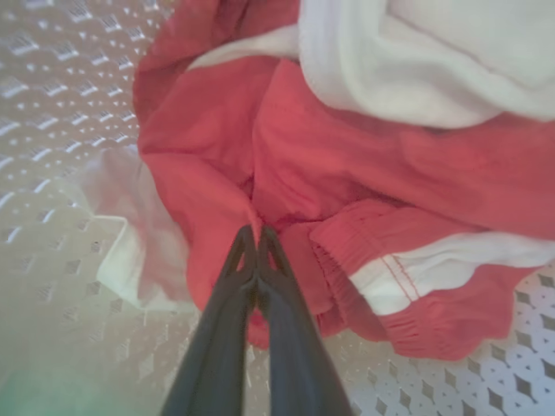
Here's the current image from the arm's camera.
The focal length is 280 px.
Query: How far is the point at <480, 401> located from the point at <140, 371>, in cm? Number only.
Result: 16.2
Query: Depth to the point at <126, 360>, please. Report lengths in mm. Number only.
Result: 136
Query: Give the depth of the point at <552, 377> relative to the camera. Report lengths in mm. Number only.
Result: 119
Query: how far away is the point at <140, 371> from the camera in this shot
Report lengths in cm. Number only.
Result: 13.9
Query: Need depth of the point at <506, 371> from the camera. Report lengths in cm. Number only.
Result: 13.0
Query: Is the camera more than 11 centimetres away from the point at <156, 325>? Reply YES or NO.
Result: YES.
